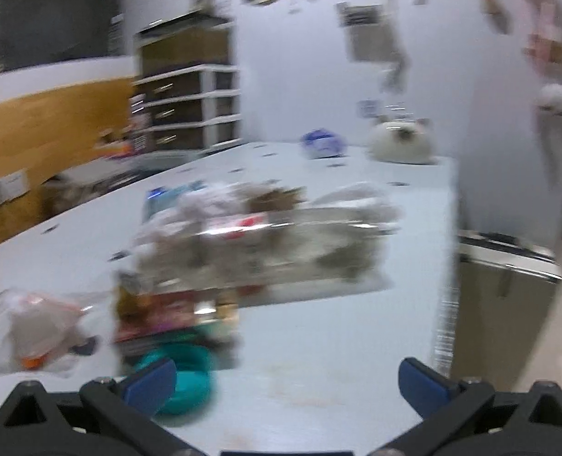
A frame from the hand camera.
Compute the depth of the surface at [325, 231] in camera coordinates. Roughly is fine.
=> Approximately 30 cm
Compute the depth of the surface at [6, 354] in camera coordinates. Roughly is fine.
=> Approximately 22 cm
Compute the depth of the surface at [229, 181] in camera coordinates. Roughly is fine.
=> Approximately 71 cm
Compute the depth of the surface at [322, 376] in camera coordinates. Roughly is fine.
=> Approximately 21 cm
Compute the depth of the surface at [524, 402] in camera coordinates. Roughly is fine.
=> Approximately 6 cm
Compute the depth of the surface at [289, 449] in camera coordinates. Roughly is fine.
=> Approximately 16 cm
